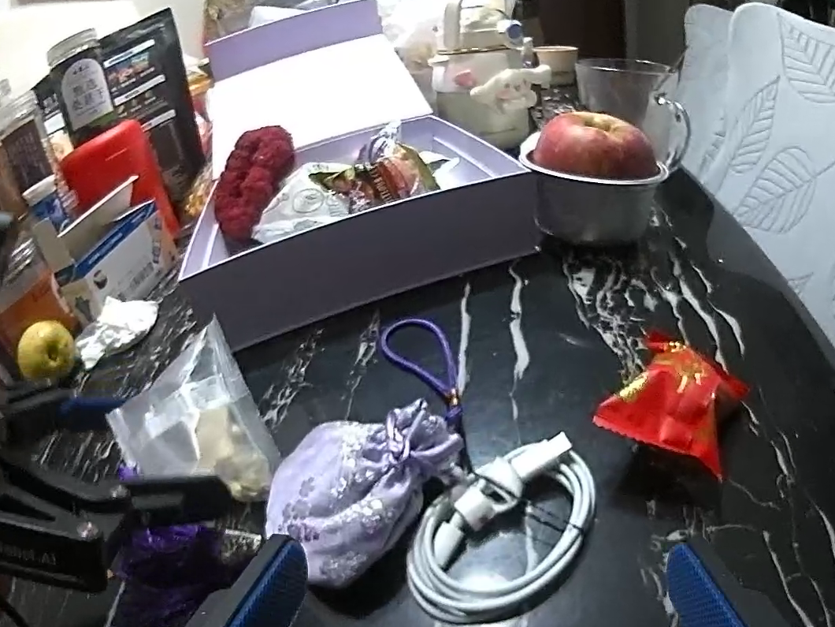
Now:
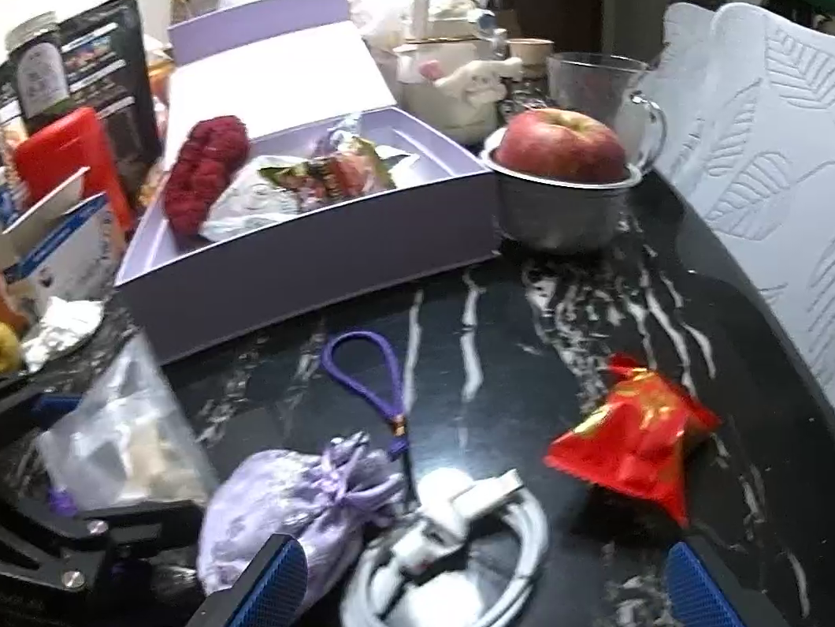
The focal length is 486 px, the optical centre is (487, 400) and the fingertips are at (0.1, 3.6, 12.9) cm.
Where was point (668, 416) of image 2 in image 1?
[701, 381]
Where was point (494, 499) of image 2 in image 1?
[546, 460]
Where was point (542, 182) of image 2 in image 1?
[577, 180]
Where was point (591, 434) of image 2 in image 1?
[633, 397]
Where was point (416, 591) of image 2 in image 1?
[476, 544]
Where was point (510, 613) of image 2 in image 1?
[563, 562]
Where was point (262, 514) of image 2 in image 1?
[332, 474]
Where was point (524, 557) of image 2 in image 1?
[575, 512]
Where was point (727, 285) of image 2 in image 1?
[756, 280]
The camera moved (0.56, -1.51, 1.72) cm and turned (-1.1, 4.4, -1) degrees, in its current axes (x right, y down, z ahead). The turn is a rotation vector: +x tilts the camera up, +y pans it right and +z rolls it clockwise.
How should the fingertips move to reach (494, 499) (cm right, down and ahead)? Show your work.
Same point in image 1: (546, 460)
Lens distortion: small
Corrected for the turn = (546, 460) rotated by (1.1, -4.4, 1) degrees = (507, 451)
Parallax in y = 451 - 499 = -48 px
Pixels from centre = 451 - 400 = 51 px
Depth = (focal length * move down - pixels from centre * move ahead) / parallax = (486 * (-1.51) - 51 * 1.72) / (-48) = (-733.86 - 87.72) / (-48) = -821.58 / (-48) = 17.1 cm
Right of the camera = (x - centre x) * depth / focal length = (494 - 487) * 17.1 / 486 = 0.2 cm
Down from the camera = (y - centre y) * depth / focal length = (499 - 400) * 17.1 / 486 = 3.5 cm
From the fingertips = (right, down, depth) - fingertips = (0.2, 3.5, 17.1) - (0.1, 3.6, 12.9) = (0.1, -0.1, 4.2) cm
Between the fingers? no
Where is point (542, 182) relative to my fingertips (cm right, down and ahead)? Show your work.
Same point in image 1: (577, 180)
Lens distortion: too large to triangulate
Depth by eye: about 24.0 cm
Right of the camera: about 2.9 cm
Down from the camera: about -11.6 cm
From the fingertips = (right, down, depth) - fingertips = (2.9, -11.6, 24.0) - (0.1, 3.6, 12.9) = (2.8, -15.2, 11.1) cm
Between the fingers? no
